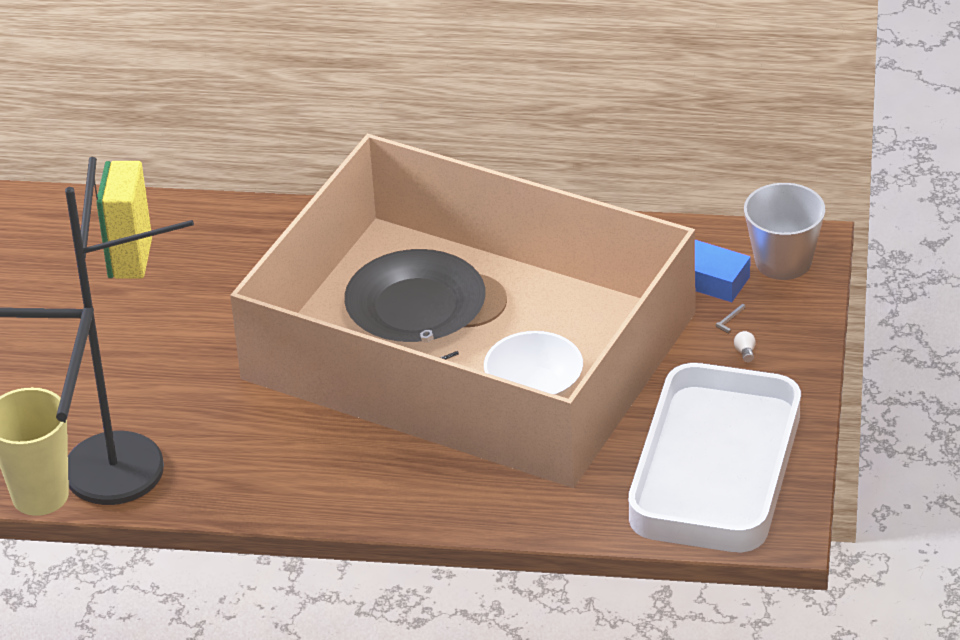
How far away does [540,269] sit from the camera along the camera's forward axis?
378.0 centimetres

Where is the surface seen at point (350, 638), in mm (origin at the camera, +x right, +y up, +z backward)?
(-173, -425, -4545)

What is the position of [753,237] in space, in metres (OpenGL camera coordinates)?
(0.299, 0.090, -3.727)

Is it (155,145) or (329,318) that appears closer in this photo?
(329,318)

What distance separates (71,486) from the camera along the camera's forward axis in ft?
11.618

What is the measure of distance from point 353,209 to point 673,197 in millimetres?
613

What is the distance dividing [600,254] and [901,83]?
5.837 ft

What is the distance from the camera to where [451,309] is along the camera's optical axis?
3724mm

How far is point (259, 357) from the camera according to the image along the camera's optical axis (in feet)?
11.917

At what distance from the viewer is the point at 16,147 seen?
14.306 ft

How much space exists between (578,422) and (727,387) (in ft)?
0.700

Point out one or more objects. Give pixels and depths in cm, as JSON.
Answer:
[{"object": "bulb", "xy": [745, 345], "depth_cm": 364.8}, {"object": "cup", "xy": [784, 228], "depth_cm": 378.5}]

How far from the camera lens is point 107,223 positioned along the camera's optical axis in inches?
137.49

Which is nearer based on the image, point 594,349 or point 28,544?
point 594,349

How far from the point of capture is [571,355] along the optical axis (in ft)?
11.925

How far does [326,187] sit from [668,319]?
0.403 meters

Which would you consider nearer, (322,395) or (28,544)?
(322,395)

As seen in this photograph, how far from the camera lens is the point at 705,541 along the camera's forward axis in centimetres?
344.3
